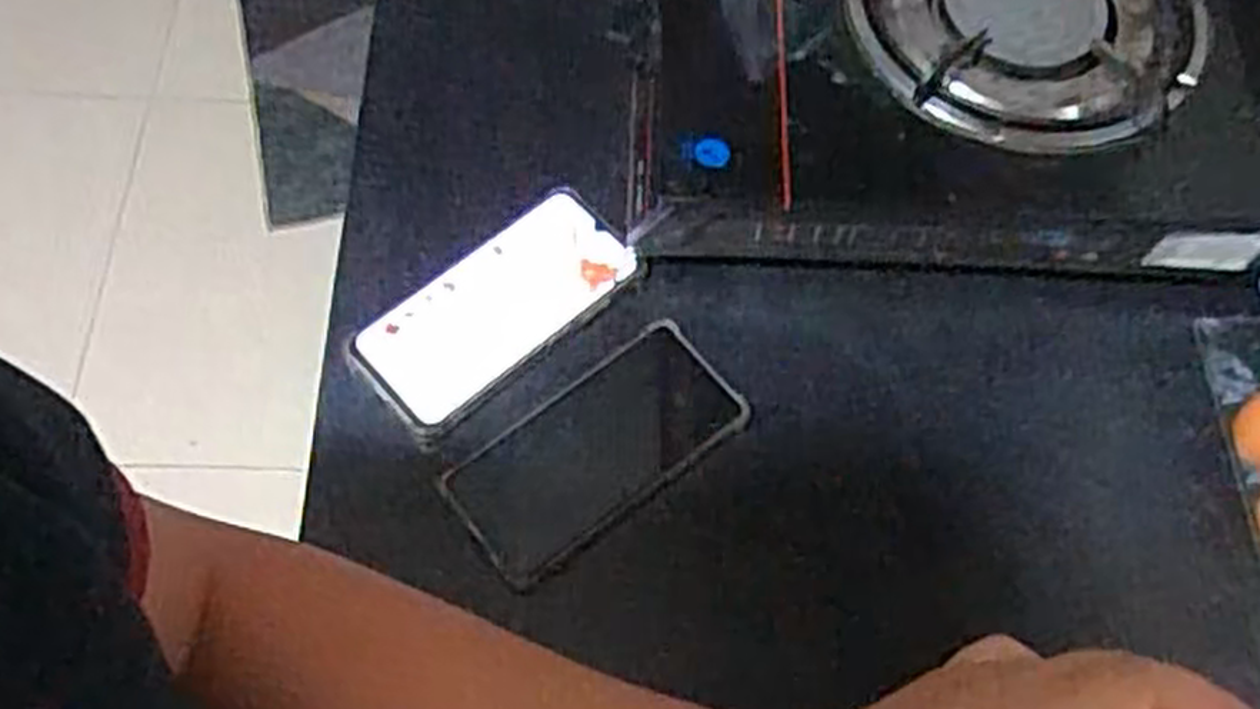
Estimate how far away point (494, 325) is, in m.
0.62
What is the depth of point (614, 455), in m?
0.59
